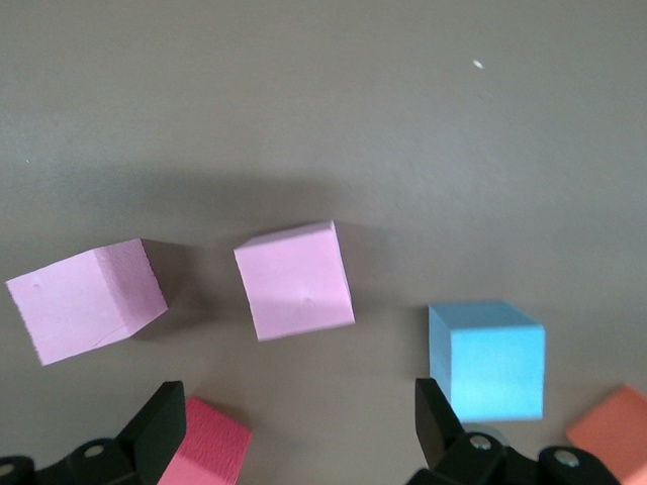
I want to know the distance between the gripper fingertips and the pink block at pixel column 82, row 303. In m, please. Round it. 0.17 m.
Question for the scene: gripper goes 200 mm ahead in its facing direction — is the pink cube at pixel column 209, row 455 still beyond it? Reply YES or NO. NO.
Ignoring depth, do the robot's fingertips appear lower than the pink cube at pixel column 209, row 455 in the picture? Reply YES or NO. NO.
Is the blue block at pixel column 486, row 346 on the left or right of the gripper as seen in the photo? Right.
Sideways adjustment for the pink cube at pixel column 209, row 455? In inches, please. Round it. Left: 3 in.
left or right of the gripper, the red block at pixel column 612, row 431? Right.
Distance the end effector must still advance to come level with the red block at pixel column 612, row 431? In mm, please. 107 mm.
